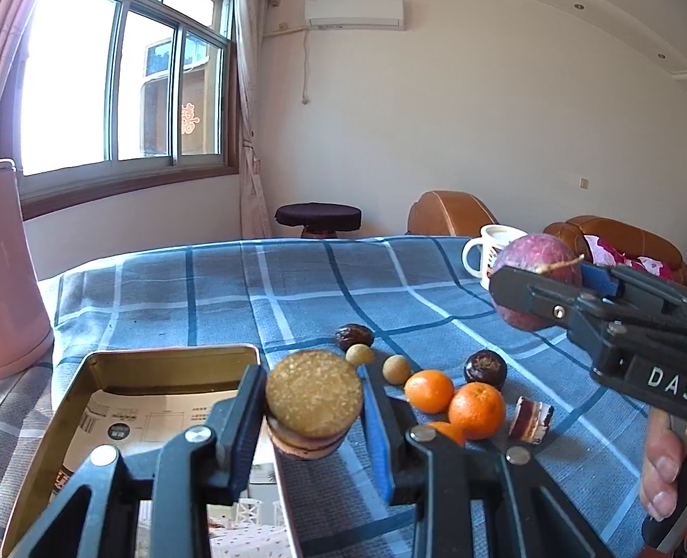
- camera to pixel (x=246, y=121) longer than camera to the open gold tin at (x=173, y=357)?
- Yep
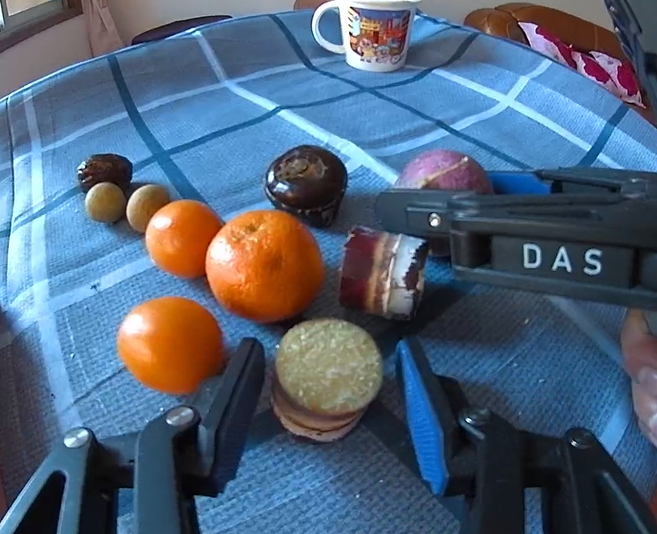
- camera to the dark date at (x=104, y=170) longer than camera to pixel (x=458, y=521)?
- Yep
